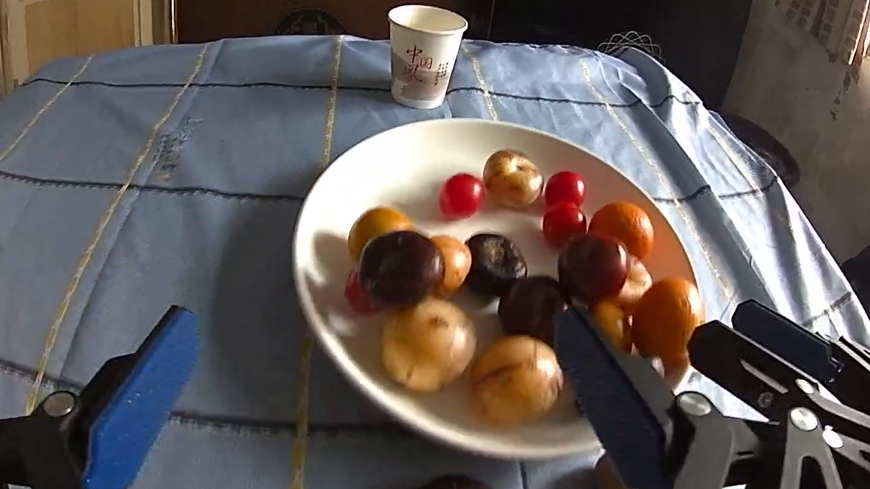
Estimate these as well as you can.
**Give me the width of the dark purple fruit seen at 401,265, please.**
0.039m

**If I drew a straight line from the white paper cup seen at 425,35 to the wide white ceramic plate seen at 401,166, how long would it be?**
0.127m

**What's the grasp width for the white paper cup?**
0.059m

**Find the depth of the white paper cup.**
0.366m

